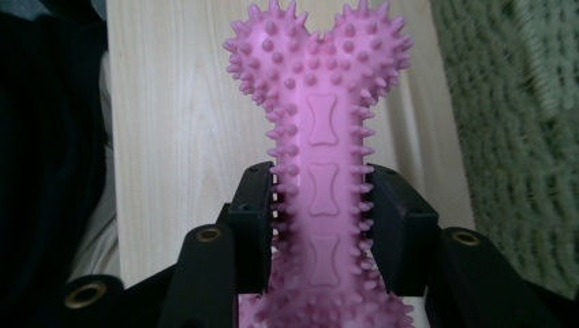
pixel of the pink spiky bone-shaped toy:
(321, 129)
